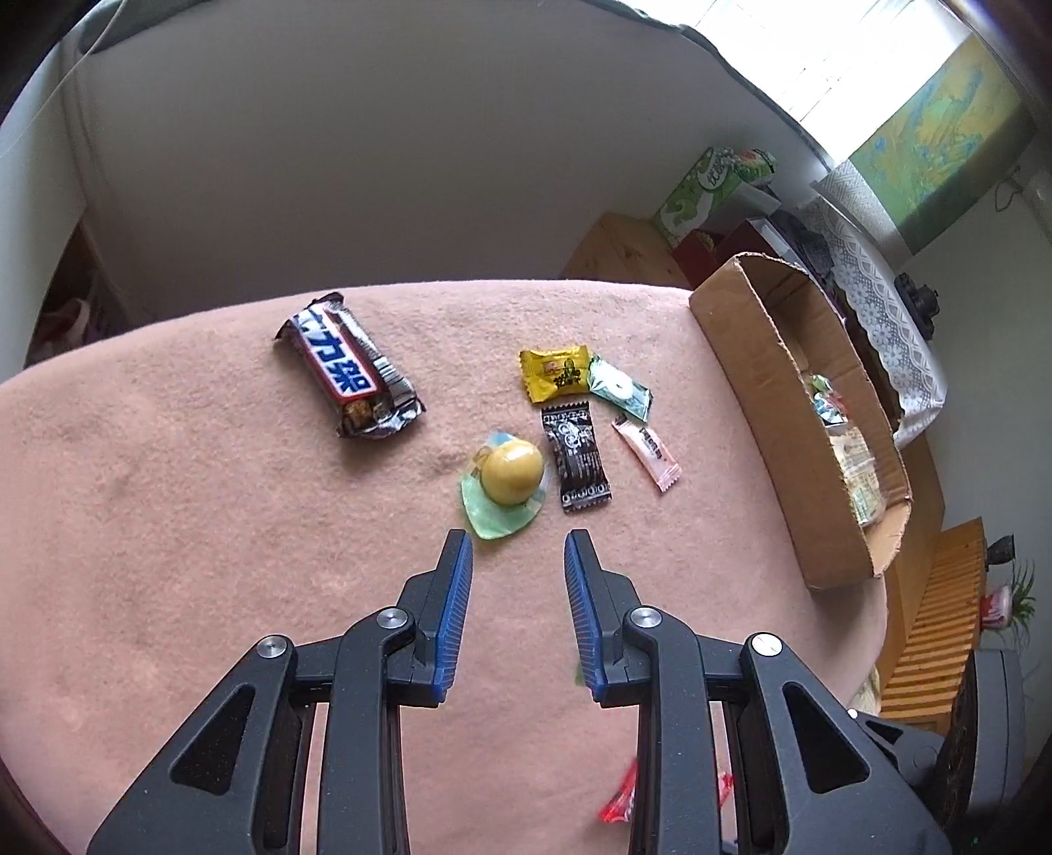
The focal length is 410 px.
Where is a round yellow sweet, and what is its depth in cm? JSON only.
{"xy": [513, 470], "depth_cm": 17.1}
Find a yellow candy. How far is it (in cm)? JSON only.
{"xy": [549, 372], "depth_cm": 20.8}
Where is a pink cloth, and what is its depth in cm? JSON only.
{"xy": [188, 509], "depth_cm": 12.9}
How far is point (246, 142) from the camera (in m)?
0.343
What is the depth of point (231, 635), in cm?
11.9
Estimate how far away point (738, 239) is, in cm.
64.8
